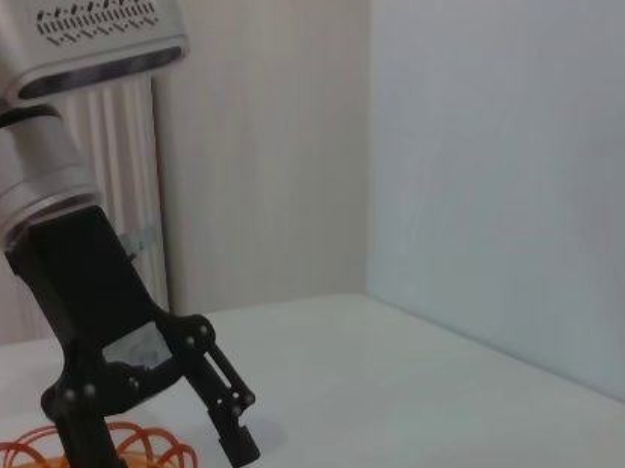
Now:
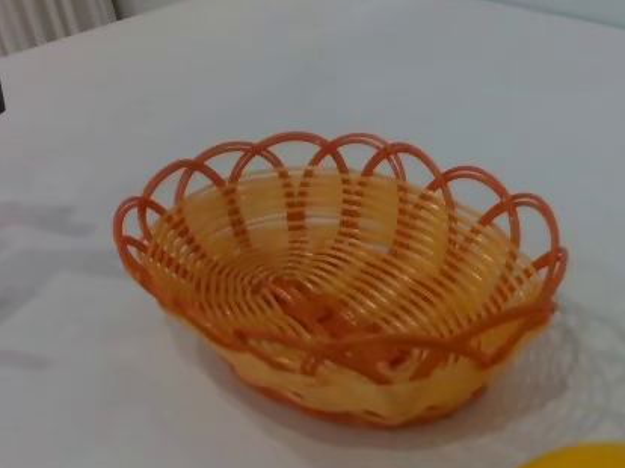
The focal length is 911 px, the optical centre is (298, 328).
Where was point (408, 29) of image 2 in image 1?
[447, 376]
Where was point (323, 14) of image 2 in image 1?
[369, 346]
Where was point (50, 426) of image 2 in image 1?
out of view
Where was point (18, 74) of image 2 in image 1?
hidden
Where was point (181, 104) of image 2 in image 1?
hidden
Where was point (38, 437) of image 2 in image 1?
out of view
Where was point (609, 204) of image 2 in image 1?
out of view
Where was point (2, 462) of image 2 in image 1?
out of view
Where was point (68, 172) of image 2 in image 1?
out of view
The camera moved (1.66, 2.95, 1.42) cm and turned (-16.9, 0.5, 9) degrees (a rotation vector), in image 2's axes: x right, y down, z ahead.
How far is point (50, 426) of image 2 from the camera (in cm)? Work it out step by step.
Match in image 1: out of view, so can't triangulate
Depth by eye: about 32.3 cm
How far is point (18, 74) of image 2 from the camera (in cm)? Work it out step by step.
Match in image 1: hidden, so can't triangulate
Depth by eye: about 70.2 cm
